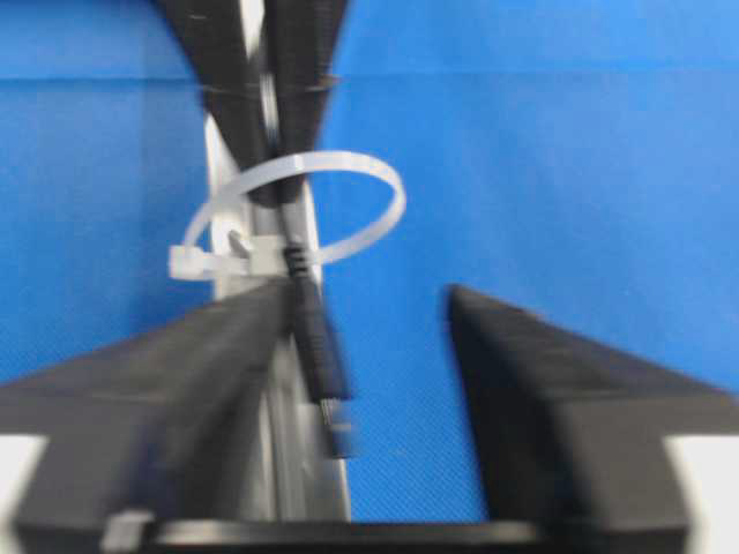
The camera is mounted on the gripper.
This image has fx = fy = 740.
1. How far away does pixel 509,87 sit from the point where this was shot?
Measured from the camera, pixel 509,87 is 11 inches away.
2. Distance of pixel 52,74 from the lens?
From the lens, pixel 52,74 is about 10 inches away.
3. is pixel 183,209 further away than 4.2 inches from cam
yep
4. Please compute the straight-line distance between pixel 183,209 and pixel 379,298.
The distance separating pixel 183,209 and pixel 379,298 is roughly 3 inches.
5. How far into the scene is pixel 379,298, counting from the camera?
The distance from the camera to pixel 379,298 is 9 inches.
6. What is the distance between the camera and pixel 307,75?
From where the picture was taken, pixel 307,75 is about 7 inches away.
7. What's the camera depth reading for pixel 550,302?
From the look of it, pixel 550,302 is 9 inches from the camera.
